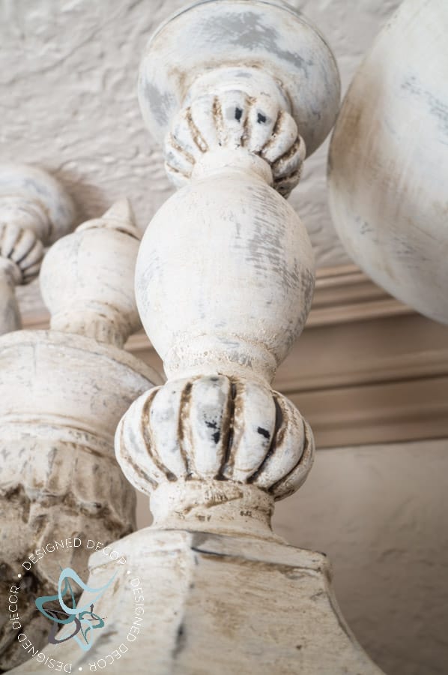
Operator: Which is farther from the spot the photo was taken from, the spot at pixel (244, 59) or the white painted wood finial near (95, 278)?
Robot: The white painted wood finial near (95, 278)
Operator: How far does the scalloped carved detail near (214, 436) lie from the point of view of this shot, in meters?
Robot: 0.339 meters
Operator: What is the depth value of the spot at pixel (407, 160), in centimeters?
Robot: 48.6 centimeters
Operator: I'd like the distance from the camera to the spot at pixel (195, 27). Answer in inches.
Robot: 18.8 inches
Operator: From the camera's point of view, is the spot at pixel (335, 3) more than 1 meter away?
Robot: No
